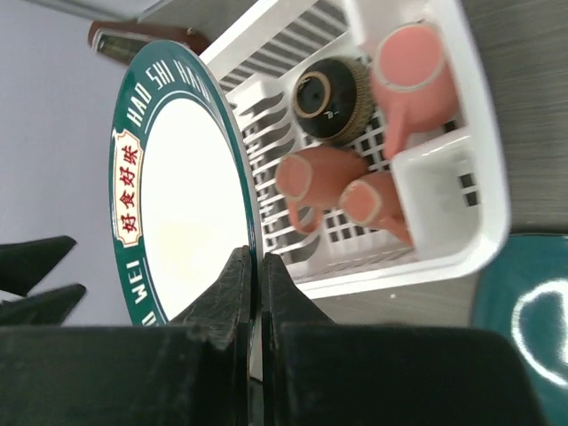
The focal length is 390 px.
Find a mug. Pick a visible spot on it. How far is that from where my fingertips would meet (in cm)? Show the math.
Where the fingertips would meet: at (258, 257), depth ≈ 14.9 cm
Mug: at (414, 89), depth ≈ 31.0 cm
Ahead = object depth - fingertip depth = 31.0 - 14.9 = 16.1 cm
Right of the fingertips ≈ 12.3 cm
Down from the fingertips ≈ -11.8 cm
Distance = √(ahead² + right² + down²) = √(16.1² + 12.3² + (-11.8)²) = 23.4 cm
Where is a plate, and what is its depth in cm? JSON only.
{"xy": [184, 208], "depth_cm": 23.6}
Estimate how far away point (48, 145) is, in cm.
78.7
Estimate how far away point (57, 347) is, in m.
0.033
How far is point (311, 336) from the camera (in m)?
0.034
